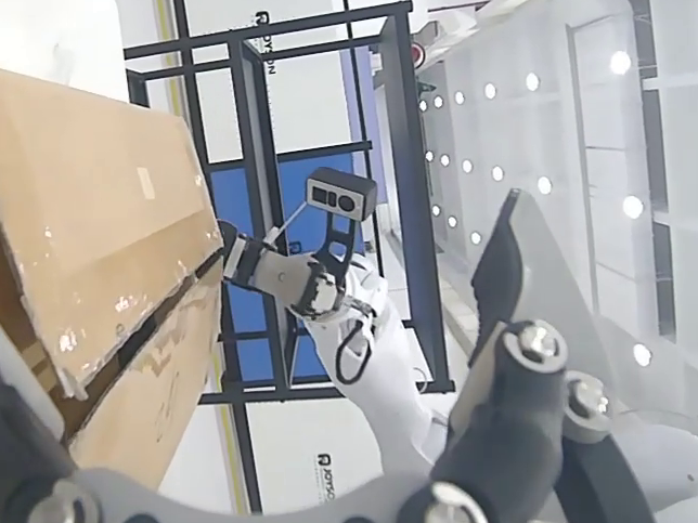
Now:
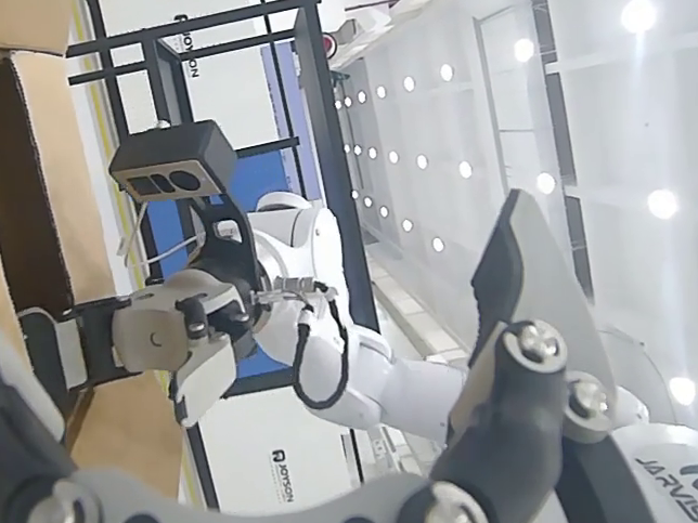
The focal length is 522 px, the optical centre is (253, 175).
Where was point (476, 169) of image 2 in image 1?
[556, 185]
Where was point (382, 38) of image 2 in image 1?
[464, 42]
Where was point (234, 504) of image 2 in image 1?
[274, 504]
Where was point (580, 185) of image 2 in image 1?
[671, 212]
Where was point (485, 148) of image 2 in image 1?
[568, 164]
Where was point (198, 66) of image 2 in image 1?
[276, 65]
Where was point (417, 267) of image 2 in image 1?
hidden
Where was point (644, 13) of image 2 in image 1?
out of view
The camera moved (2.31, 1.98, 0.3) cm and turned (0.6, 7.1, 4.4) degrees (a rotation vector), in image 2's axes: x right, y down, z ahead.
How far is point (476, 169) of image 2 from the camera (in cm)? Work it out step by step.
In image 1: (556, 185)
Lens distortion: small
Corrected for the turn = (556, 185) rotated by (-0.6, -7.1, -4.4) degrees = (475, 170)
Disparity in x = 475 - 476 = -1 px, too small to triangulate
Depth by eye ≈ 565.6 cm
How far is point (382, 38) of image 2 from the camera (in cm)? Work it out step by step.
In image 1: (464, 42)
Lens distortion: small
Corrected for the turn = (464, 42) rotated by (-0.6, -7.1, -4.4) degrees = (382, 40)
Disparity in y = 40 - 38 = 2 px, too small to triangulate
Depth by eye ≈ 629.0 cm
